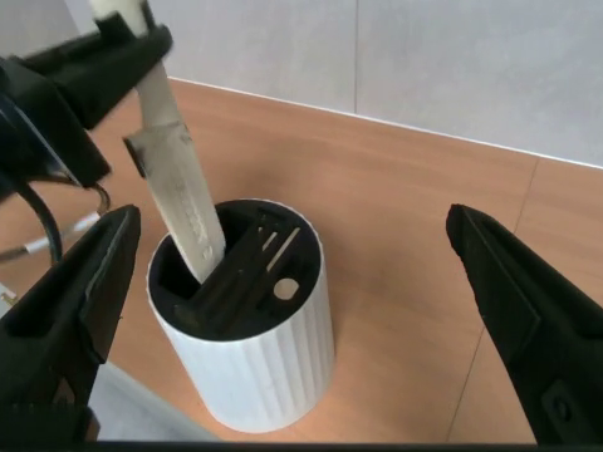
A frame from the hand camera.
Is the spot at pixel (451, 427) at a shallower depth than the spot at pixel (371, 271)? yes
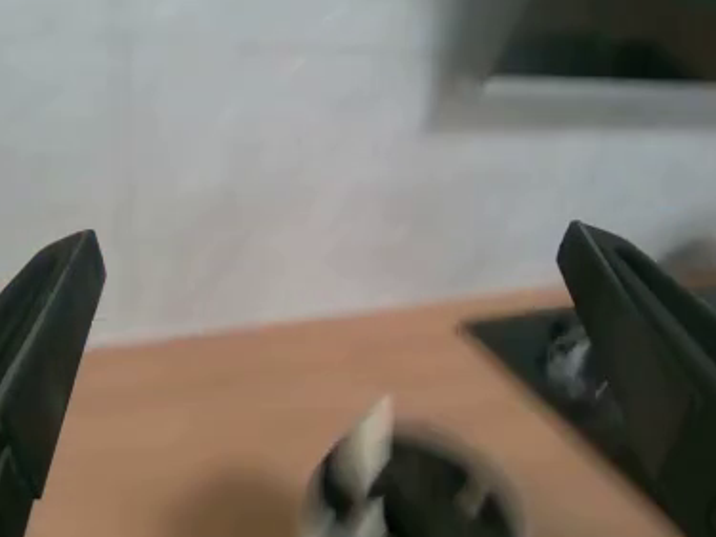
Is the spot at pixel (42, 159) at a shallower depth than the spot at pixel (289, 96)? yes
